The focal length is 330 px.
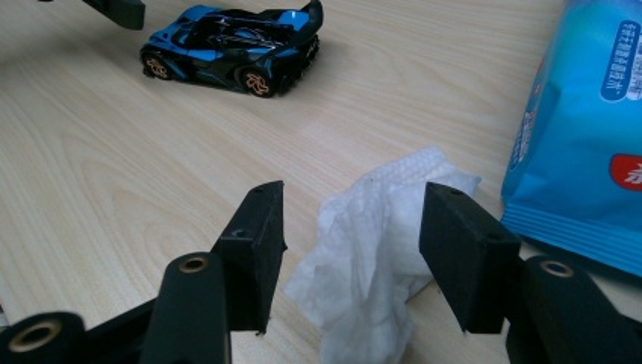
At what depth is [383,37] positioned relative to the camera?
243 mm

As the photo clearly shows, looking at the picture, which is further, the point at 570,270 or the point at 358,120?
the point at 358,120

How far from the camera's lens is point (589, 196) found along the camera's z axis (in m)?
0.108

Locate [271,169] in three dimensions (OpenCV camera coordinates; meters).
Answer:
(-0.027, -0.007, 0.182)

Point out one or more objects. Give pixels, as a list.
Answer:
- crumpled white wipe [371,266]

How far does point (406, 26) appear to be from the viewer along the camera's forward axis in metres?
0.248

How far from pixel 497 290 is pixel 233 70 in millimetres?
197

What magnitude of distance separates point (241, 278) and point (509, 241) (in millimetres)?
55

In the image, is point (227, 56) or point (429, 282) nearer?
point (429, 282)

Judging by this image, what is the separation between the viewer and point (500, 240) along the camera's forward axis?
6.6 cm

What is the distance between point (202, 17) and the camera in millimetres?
244

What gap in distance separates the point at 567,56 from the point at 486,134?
6.1cm

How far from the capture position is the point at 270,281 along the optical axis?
3.13 inches

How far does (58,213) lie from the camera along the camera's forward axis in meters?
0.186

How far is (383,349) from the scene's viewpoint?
9.7 cm

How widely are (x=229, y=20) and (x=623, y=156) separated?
23.3 cm

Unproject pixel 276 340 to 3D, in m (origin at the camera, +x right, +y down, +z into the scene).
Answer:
(-0.017, 0.062, 0.129)

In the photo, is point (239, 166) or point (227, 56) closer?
point (239, 166)
